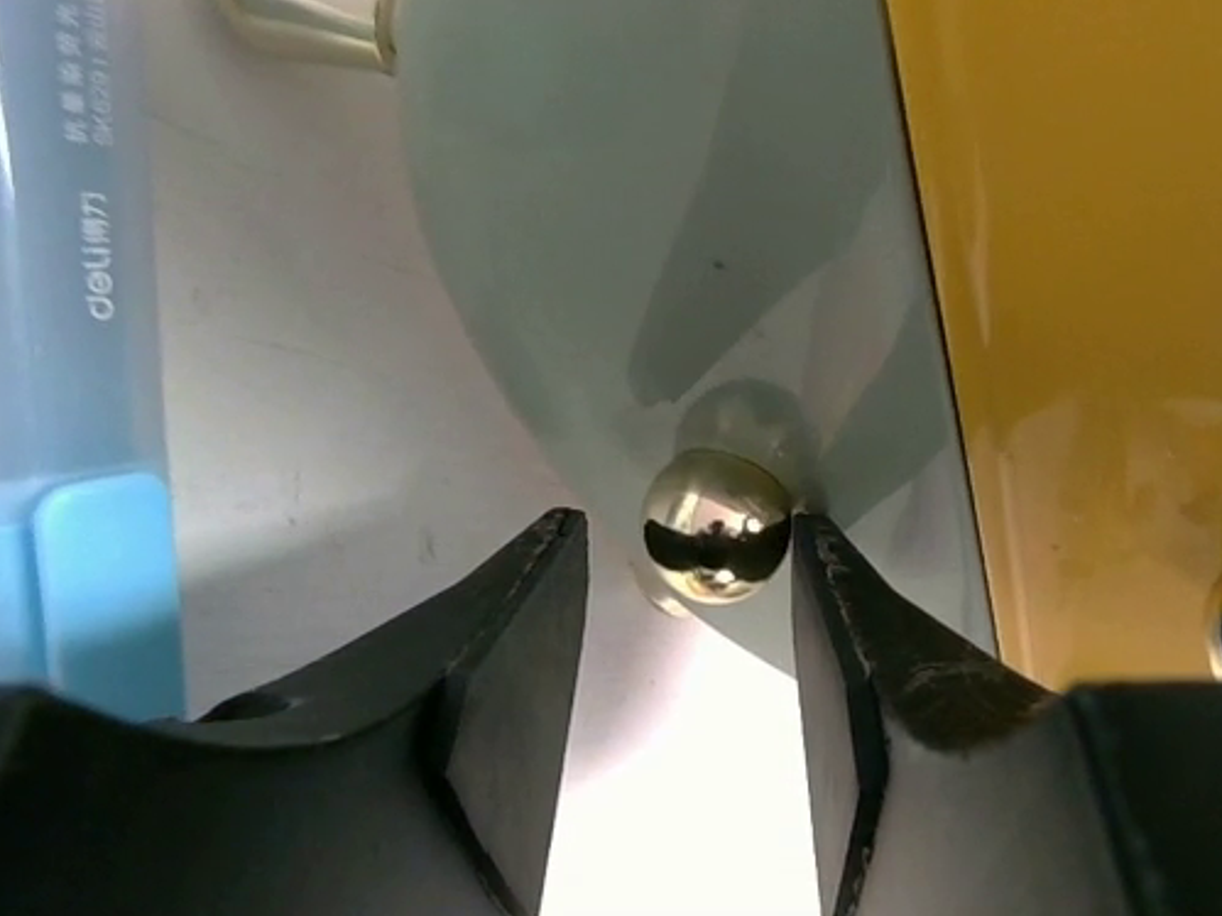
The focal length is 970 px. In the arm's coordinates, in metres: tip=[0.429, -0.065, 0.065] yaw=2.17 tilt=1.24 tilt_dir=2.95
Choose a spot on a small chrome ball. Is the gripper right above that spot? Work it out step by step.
Small chrome ball: pixel (716, 513)
Spot straight below the gripper: (686, 533)
Error right in the picture ≈ -0.011 m (measured parallel to the ground, though from here the point appears right of the landing spot)
Error up in the picture ≈ 0.007 m
Picture right, in the arm's axes = (cos(yaw), sin(yaw)) = (cos(2.17), sin(2.17)) = (-0.564, 0.826)
Picture up, in the arm's axes = (-sin(yaw), cos(yaw)) = (-0.826, -0.564)
Move = error right · picture right + error up · picture up = -0.011 · (-0.564, 0.826) + 0.007 · (-0.826, -0.564) = (0.000, -0.013) m
Target = tip + move = (0.429, -0.065) + (0.000, -0.013) = (0.429, -0.078) m
Length of the move = √(0.000² + (-0.013)²) = 0.013 m
Lined up (within 0.02 m)? 0.013 < 0.02, so yes
